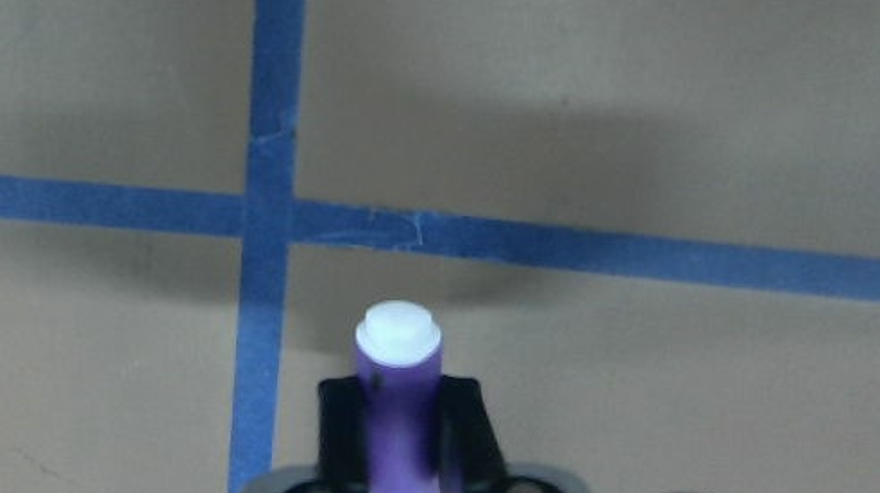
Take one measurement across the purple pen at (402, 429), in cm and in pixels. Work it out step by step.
Physical size ≈ 1.2 cm
Edge pixels: (365, 429), (435, 429)
Size in the image = 435 − 365 = 70 px
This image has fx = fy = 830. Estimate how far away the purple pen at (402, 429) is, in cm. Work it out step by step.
Distance = focal length × physical size / size in the image = 830 × 1.2 / 70 = 14.2 cm
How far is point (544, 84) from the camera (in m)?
0.166
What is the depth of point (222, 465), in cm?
19.7
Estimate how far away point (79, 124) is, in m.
0.173
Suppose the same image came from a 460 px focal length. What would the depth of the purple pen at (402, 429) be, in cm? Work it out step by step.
Distance = focal length × physical size / size in the image = 460 × 1.2 / 70 = 7.9 cm
